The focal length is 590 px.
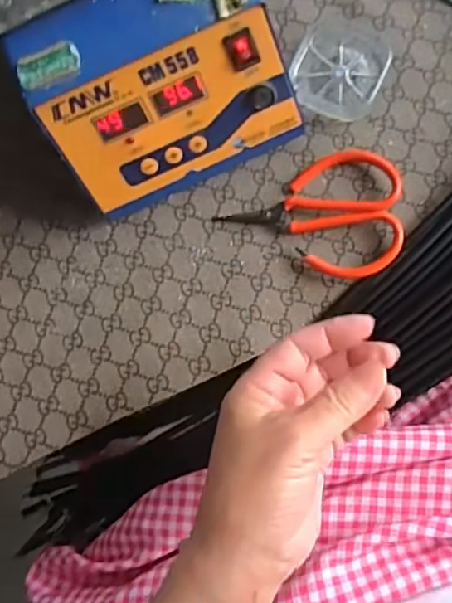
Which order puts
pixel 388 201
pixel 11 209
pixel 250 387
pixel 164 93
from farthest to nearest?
pixel 11 209 > pixel 388 201 > pixel 164 93 > pixel 250 387

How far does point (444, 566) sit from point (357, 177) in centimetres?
22.6

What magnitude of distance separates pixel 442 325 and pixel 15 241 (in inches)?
10.87

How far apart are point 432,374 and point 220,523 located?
18.1cm

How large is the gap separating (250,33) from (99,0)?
8.0 cm

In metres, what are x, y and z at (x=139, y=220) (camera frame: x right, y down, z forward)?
(-0.054, -0.053, 0.382)

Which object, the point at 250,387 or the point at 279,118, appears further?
the point at 279,118

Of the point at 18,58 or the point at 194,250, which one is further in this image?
the point at 194,250

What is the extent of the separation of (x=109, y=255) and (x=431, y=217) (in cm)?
20.4

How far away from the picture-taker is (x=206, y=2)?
296mm

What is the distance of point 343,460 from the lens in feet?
1.15

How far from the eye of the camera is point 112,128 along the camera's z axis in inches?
12.73

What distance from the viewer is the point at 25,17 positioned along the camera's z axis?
0.979ft

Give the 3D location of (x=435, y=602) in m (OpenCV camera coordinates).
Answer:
(0.109, 0.153, 0.310)

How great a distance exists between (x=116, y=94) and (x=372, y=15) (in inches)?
7.07

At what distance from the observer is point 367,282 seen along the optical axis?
35.8cm

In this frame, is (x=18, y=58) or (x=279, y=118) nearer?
(x=18, y=58)

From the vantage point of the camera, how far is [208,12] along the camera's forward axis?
0.29 metres

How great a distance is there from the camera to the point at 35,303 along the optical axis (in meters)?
0.39

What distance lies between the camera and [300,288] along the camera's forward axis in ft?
1.20

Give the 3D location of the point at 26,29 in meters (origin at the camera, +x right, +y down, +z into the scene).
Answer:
(-0.102, -0.140, 0.302)

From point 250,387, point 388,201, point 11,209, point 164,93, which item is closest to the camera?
point 250,387

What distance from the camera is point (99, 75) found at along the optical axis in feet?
0.99
